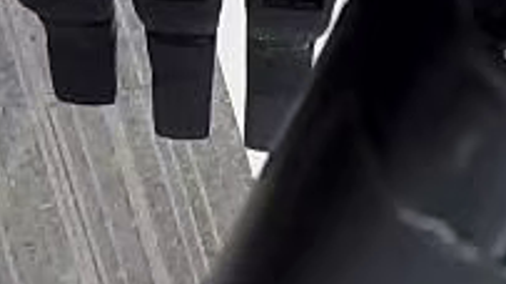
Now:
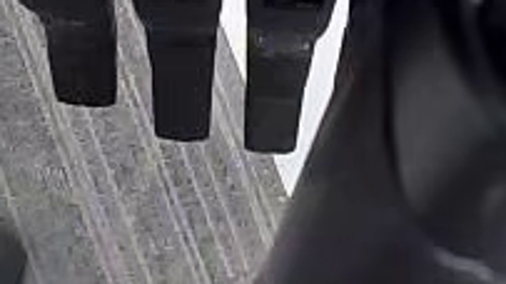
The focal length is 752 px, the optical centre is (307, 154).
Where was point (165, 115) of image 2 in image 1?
on the gripper
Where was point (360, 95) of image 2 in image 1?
on the gripper
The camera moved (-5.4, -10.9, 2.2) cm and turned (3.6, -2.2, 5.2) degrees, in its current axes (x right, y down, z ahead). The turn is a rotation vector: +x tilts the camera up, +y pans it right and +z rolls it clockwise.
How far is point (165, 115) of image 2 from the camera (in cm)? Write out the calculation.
In image 1: it moves with the camera, so can't triangulate
Depth: about 17.7 cm
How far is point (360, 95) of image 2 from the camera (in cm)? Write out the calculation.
In image 1: it moves with the camera, so can't triangulate
Depth: about 6.3 cm
